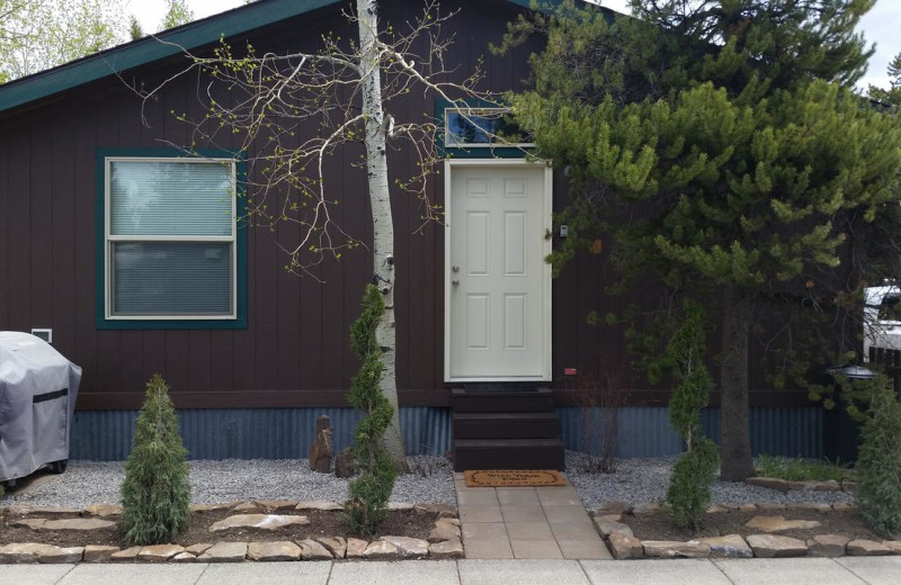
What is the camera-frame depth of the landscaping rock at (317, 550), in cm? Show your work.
Opposite edges: (296, 542), (333, 558)
Actual size across the line of sight: about 24.4 cm
Size in the image = sqrt((333 - 296)^2 + (558 - 542)^2) = 40 px
Focal length: about 850 px
Distance from the camera = focal length * actual size / size in the image = 850 * 24.4 / 40 = 518.5 cm
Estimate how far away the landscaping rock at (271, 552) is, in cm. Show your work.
Opposite edges: (247, 551), (301, 550)
Actual size across the line of sight: about 32.2 cm
Size in the image = sqrt((301 - 247)^2 + (551 - 550)^2) = 54 px
Distance from the camera = focal length * actual size / size in the image = 850 * 32.2 / 54 = 506.9 cm
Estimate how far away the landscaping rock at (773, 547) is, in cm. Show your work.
Opposite edges: (748, 545), (807, 545)
Actual size across the line of sight: about 35.0 cm
Size in the image = 807 - 748 = 59 px
Distance from the camera = focal length * actual size / size in the image = 850 * 35.0 / 59 = 504.2 cm
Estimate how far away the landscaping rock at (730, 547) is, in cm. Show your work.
Opposite edges: (703, 542), (746, 542)
Actual size across the line of sight: about 26.1 cm
Size in the image = 746 - 703 = 43 px
Distance from the camera = focal length * actual size / size in the image = 850 * 26.1 / 43 = 515.9 cm
